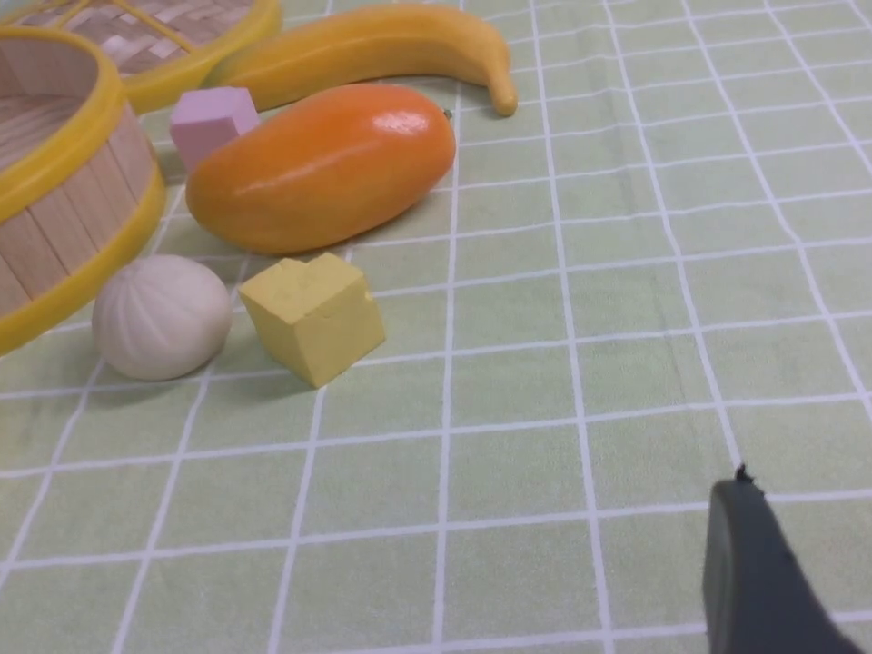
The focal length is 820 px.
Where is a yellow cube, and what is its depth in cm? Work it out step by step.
Position in the image: (308, 301)
Edge pixels: (284, 259), (346, 368)
Size in pixels = sqrt((346 - 284)**2 + (368 - 259)**2) = 125 px
True size ~ 4.7 cm
Depth = focal length * true size / size in pixels = 820 * 4.7 / 125 = 30.8 cm
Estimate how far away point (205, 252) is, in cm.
38.4
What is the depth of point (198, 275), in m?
0.320
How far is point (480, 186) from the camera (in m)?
0.398
